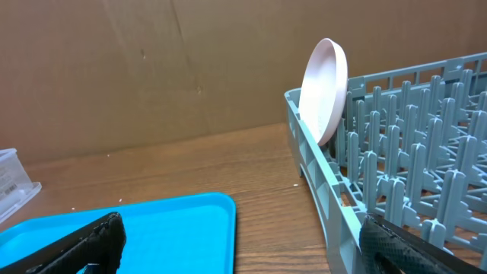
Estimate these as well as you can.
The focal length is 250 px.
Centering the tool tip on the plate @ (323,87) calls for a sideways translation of 14.5 centimeters right.
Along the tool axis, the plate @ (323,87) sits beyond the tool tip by 36.7 centimeters.
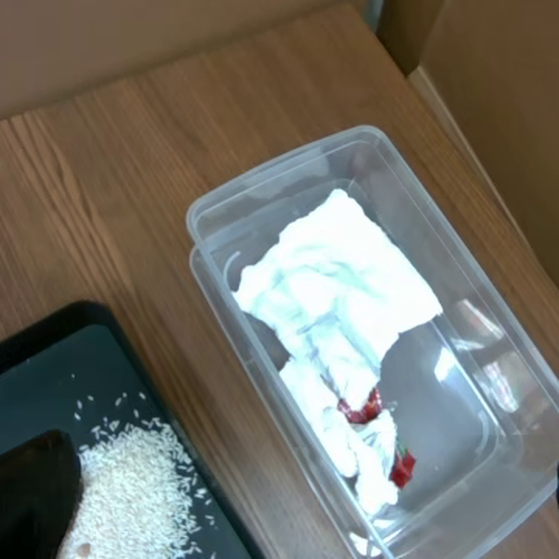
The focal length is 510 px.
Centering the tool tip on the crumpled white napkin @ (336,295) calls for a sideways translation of 1.1 centimeters right.
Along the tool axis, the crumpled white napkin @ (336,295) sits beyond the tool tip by 32.3 centimeters.
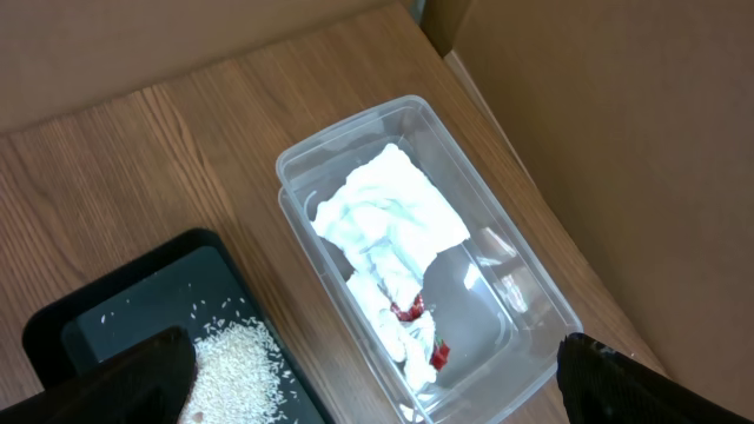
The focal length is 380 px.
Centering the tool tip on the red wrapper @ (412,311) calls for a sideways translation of 3.6 centimeters right.
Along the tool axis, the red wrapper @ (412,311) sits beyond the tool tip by 25.3 centimeters.
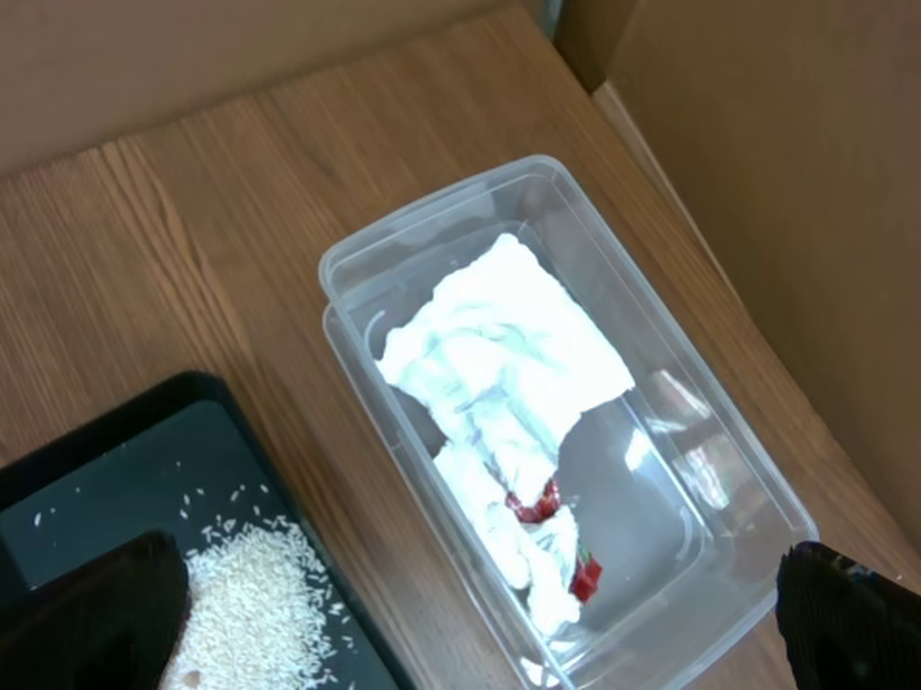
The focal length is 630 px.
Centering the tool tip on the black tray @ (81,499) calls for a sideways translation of 25.7 centimeters left.
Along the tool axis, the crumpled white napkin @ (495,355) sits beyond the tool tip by 32.8 centimeters.
